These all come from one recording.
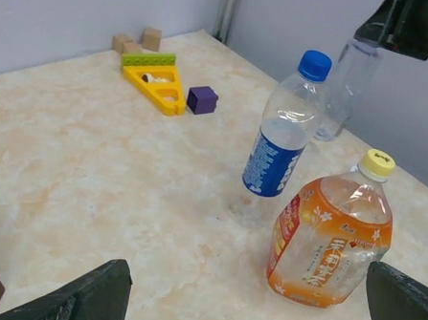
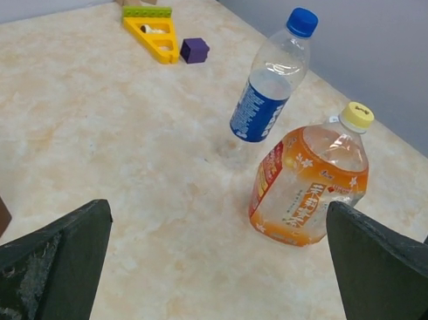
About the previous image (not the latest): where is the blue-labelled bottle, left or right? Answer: Right
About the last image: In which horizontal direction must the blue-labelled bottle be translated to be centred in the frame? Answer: Left
